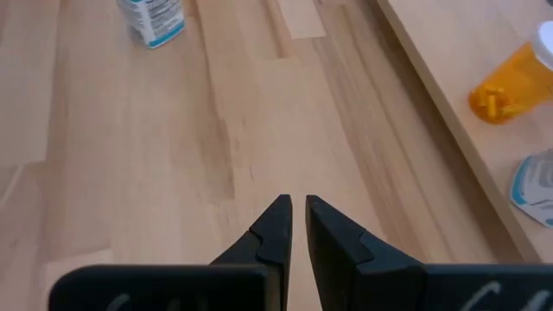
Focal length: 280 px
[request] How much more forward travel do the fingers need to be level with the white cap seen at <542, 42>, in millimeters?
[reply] Roughly 97 mm ahead of the tips.
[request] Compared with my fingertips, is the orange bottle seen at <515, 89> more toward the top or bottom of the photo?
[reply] The orange bottle seen at <515, 89> is nearer the top of the photo than the fingertips.
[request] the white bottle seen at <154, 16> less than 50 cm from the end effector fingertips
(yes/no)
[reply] yes
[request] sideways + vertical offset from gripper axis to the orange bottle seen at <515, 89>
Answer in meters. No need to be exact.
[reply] Go 0.17 m right and 0.03 m up.
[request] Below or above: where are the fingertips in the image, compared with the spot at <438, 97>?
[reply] The fingertips appear below the spot at <438, 97> in the image.
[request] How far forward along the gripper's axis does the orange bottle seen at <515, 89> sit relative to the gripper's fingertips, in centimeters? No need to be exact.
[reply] Estimated 12 cm.
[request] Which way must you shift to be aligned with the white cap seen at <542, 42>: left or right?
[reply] right
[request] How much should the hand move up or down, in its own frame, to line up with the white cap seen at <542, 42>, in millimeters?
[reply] It's 62 mm up.
